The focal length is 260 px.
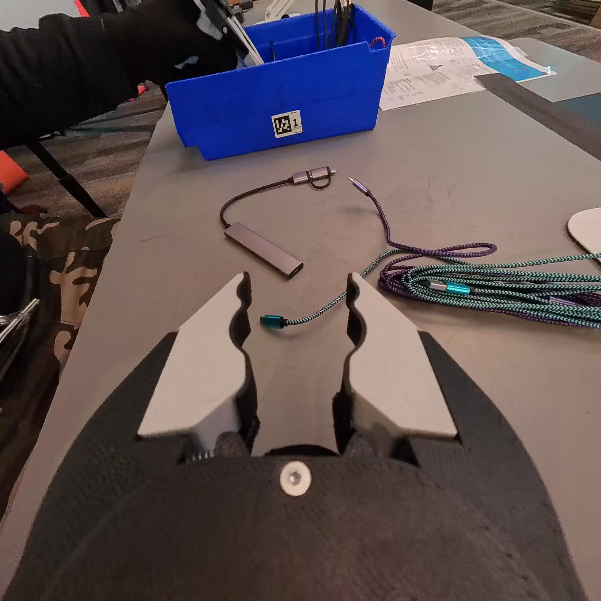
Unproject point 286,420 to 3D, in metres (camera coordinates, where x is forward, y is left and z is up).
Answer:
(0.185, 0.011, -0.085)

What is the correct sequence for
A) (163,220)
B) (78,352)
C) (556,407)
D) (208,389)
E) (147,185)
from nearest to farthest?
1. (208,389)
2. (556,407)
3. (78,352)
4. (163,220)
5. (147,185)

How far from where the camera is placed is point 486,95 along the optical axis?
1.333 ft

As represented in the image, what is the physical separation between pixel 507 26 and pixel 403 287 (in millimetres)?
3908

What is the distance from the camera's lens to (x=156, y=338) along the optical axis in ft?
0.77

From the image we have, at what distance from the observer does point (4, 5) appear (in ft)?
8.96

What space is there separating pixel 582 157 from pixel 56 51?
630 millimetres

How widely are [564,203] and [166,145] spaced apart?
56.5 centimetres

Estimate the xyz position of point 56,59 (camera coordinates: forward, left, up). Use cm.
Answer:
(31.0, 29.7, 29.3)

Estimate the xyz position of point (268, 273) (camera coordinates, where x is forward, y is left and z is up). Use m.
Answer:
(0.263, 0.033, 0.028)

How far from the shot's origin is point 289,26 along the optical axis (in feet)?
1.39

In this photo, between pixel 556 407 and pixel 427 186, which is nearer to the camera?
pixel 556 407

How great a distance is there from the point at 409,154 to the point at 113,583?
424mm

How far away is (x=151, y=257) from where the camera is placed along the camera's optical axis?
29.7cm

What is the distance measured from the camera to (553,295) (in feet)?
0.64

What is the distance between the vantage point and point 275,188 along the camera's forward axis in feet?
1.12

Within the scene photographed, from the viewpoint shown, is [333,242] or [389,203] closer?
[333,242]

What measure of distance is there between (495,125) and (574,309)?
0.32 metres

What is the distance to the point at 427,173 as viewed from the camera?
0.32 metres

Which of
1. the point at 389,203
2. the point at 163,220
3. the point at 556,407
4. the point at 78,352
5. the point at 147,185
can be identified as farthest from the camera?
the point at 147,185

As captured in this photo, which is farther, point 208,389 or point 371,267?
point 371,267

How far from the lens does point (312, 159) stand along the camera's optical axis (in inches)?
14.55

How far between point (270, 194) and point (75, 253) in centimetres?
27.5
